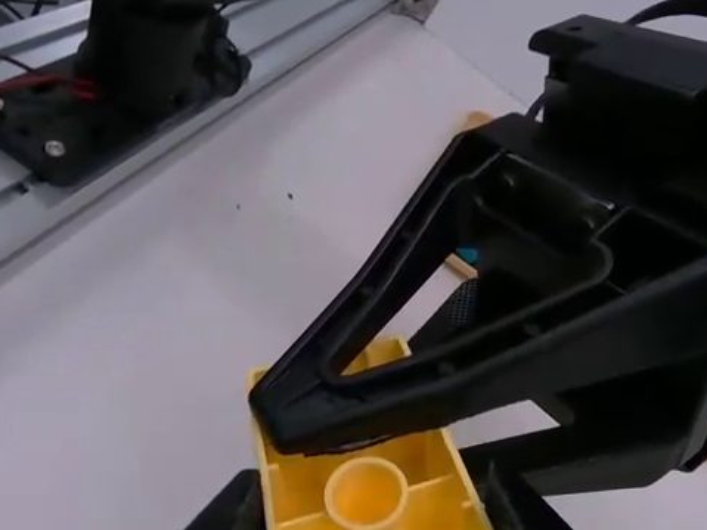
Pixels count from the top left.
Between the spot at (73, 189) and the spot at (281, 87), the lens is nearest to the spot at (73, 189).
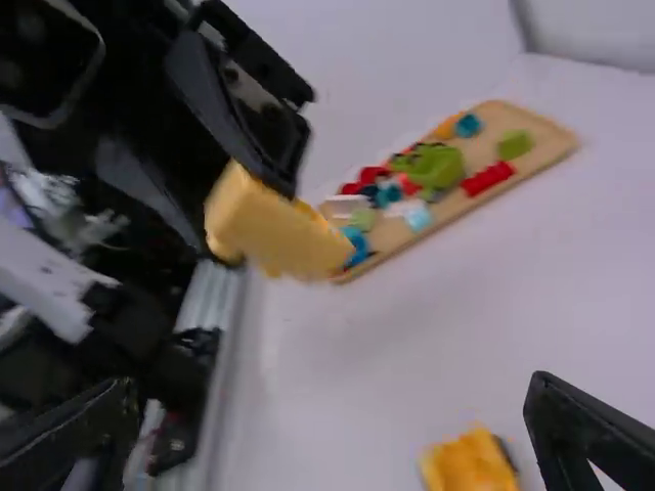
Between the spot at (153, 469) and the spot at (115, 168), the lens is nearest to the spot at (115, 168).
